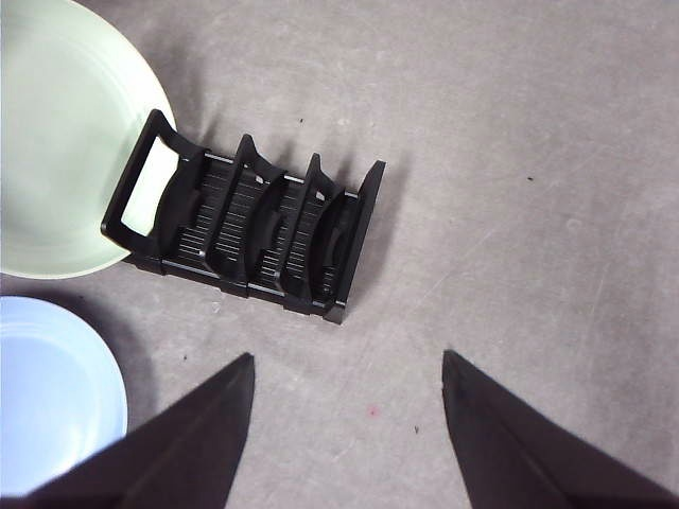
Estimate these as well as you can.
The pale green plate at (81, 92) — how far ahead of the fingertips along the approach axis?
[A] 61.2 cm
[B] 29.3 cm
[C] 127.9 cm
B
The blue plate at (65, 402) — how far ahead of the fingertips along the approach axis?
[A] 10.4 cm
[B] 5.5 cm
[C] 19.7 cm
C
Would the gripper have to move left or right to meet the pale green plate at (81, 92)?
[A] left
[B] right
A
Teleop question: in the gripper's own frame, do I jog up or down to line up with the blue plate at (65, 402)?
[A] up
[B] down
B
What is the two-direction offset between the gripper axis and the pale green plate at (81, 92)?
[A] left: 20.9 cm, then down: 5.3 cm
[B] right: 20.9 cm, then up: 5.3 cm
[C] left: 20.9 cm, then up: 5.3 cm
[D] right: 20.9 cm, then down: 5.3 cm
C
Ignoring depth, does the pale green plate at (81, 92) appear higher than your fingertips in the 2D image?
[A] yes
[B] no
A
